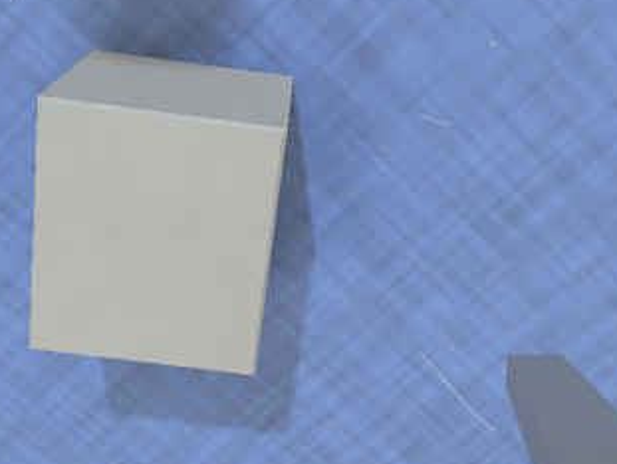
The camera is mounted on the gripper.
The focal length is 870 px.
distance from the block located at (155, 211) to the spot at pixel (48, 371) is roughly 0.08 meters
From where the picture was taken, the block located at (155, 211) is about 0.15 meters away.
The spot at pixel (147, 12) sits 0.17 meters from the camera.
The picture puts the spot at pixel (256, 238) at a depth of 0.15 meters.
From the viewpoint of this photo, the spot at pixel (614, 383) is 0.20 meters away.
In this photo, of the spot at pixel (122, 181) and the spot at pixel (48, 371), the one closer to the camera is the spot at pixel (122, 181).
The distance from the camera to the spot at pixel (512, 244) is 0.19 meters.
